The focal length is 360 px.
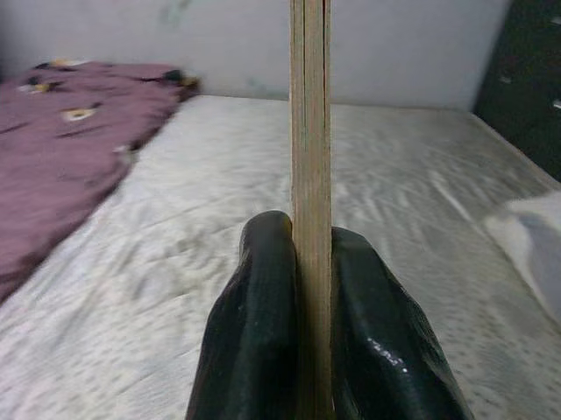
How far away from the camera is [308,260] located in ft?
0.257

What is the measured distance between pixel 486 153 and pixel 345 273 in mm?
1128

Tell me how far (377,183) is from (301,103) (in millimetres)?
804

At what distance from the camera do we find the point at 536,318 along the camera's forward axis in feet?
1.783

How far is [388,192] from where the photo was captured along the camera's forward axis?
32.31 inches

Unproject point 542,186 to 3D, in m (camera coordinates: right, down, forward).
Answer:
(0.645, -0.058, 0.883)

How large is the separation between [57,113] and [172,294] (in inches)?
31.63

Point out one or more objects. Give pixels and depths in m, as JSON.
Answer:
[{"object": "board", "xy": [308, 131], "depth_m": 0.083}]

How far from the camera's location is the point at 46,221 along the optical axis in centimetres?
63.6

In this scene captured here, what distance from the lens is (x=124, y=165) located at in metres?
0.843

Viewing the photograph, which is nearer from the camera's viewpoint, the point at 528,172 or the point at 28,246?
the point at 28,246

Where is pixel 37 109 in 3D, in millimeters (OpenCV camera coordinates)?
(-720, -296, 1051)

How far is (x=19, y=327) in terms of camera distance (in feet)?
1.585

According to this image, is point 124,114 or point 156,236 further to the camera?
point 124,114

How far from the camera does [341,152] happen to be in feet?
3.226

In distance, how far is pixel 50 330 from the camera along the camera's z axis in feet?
1.579

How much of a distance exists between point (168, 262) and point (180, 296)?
0.266ft
